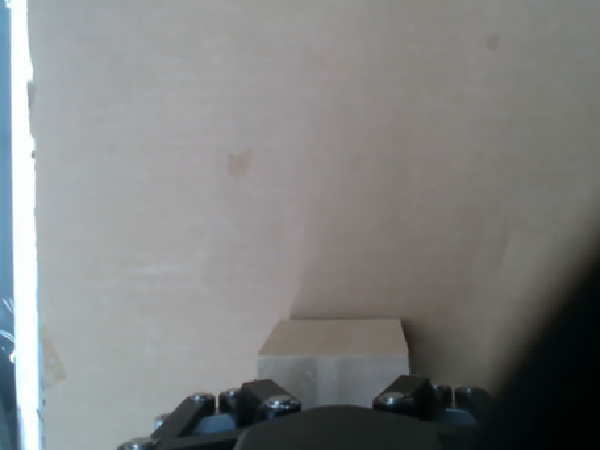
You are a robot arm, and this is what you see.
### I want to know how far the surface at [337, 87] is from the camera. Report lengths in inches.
11.2 in.

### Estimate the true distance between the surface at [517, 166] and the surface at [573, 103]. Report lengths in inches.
1.5 in.

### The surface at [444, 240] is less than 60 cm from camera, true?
Yes.

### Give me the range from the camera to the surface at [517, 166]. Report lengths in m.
0.275 m.

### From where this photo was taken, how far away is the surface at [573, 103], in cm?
27.1 cm.

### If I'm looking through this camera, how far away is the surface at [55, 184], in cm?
30.9 cm.

